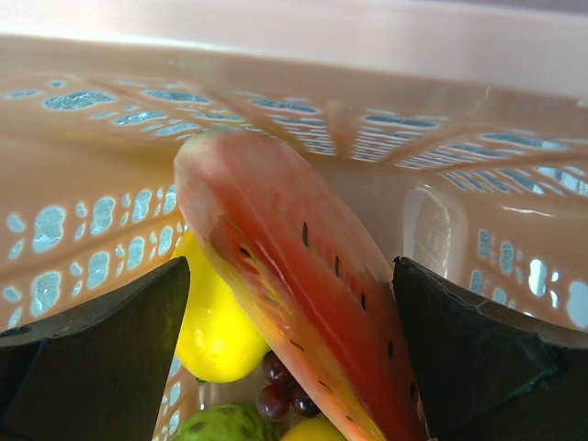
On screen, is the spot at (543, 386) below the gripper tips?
yes
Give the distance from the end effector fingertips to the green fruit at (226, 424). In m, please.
0.116 meters
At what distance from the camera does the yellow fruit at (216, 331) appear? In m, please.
0.168 meters
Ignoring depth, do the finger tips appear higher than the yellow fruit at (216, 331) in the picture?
yes
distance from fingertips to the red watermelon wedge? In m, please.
0.048 meters
